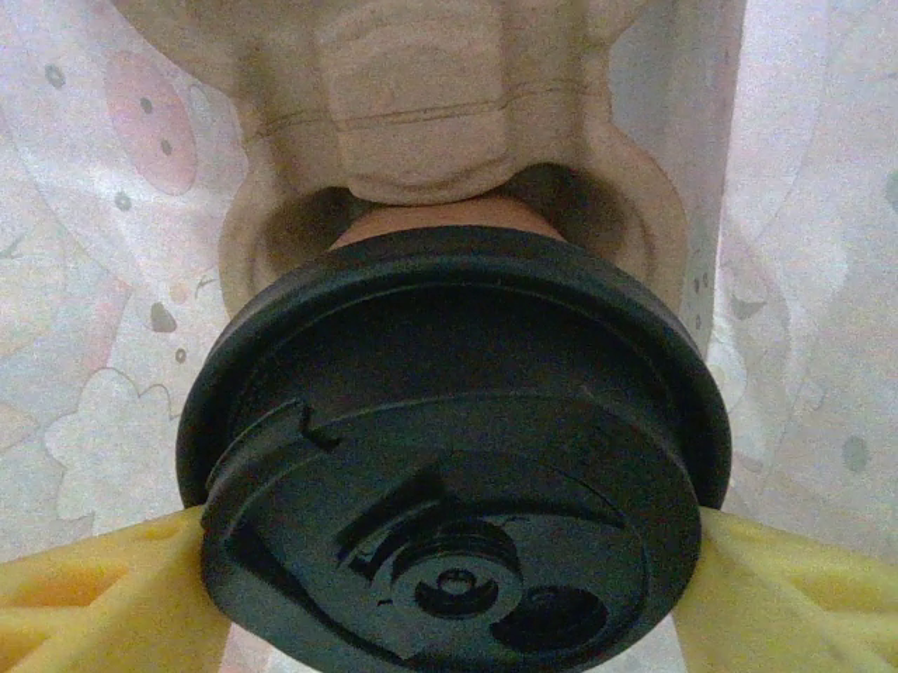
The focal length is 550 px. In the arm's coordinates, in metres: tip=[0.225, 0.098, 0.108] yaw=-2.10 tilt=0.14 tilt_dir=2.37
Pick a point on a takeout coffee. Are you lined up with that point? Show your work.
Takeout coffee: pixel (449, 464)
Going straight down, the gripper lands at: (454, 533)
Gap right in the image ≈ 0.000 m
Gap up in the image ≈ 0.032 m
Image right, in the arm's axes = (cos(yaw), sin(yaw)) = (cos(-2.10), sin(-2.10)) = (-0.505, -0.863)
Image up, in the arm's axes = (-sin(yaw), cos(yaw)) = (0.863, -0.505)
Move = gap right * image right + gap up * image up = 0.000 * (-0.505, -0.863) + 0.032 * (0.863, -0.505) = (0.028, -0.016) m
Goal = tip + move = (0.225, 0.098) + (0.028, -0.016) = (0.253, 0.082) m
Length of the move = sqrt(0.028^2 + (-0.016)^2) = 0.032 m
Lined up (within 0.02 m)? 0.032 >= 0.02, so no
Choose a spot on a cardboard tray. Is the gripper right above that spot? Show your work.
Cardboard tray: pixel (421, 84)
Going straight down, the gripper lands at: (454, 533)
Gap right in the image ≈ -0.007 m
Gap up in the image ≈ 0.062 m
Image right, in the arm's axes = (cos(yaw), sin(yaw)) = (cos(-2.10), sin(-2.10)) = (-0.505, -0.863)
Image up, in the arm's axes = (-sin(yaw), cos(yaw)) = (0.863, -0.505)
Move = gap right * image right + gap up * image up = -0.007 * (-0.505, -0.863) + 0.062 * (0.863, -0.505) = (0.057, -0.025) m
Goal = tip + move = (0.225, 0.098) + (0.057, -0.025) = (0.282, 0.073) m
Length of the move = sqrt(0.057^2 + (-0.025)^2) = 0.062 m
Lined up (within 0.02 m)? 0.062 >= 0.02, so no
